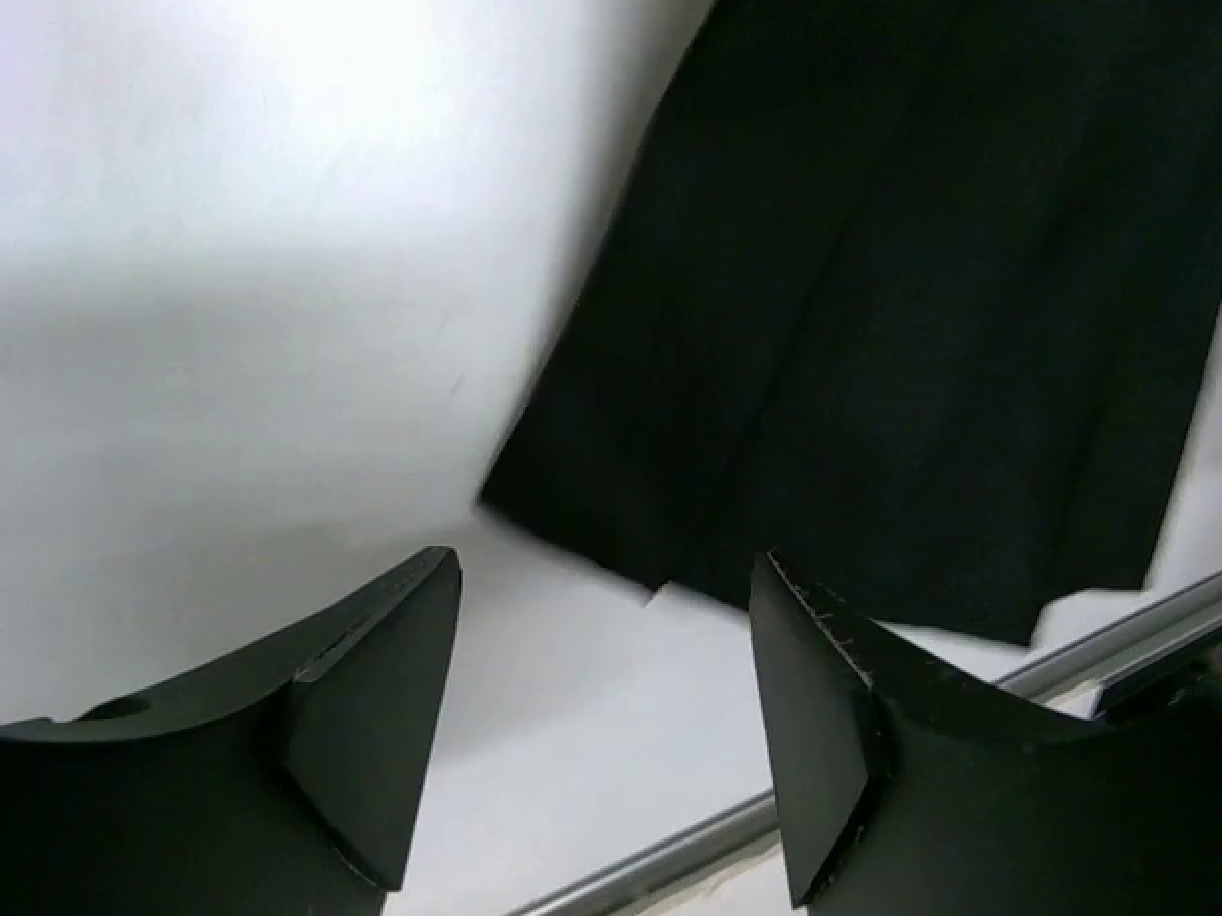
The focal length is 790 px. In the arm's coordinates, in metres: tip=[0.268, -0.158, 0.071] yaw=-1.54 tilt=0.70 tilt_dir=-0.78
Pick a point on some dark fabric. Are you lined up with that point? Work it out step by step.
Dark fabric: at (888, 335)
Going straight down, the gripper lands at: (484, 462)
Error right in the image ≈ 0.101 m
Error up in the image ≈ 0.025 m
Image right, in the arm's axes = (cos(yaw), sin(yaw)) = (cos(-1.54), sin(-1.54)) = (0.031, -1.000)
Image up, in the arm's axes = (-sin(yaw), cos(yaw)) = (1.000, 0.031)
Move = error right * image right + error up * image up = 0.101 * (0.031, -1.000) + 0.025 * (1.000, 0.031) = (0.028, -0.100) m
Goal = tip + move = (0.268, -0.158) + (0.028, -0.100) = (0.296, -0.258) m
Distance to move = sqrt(0.028^2 + (-0.100)^2) = 0.104 m
Lined up (within 0.02 m)? 0.104 >= 0.02, so no
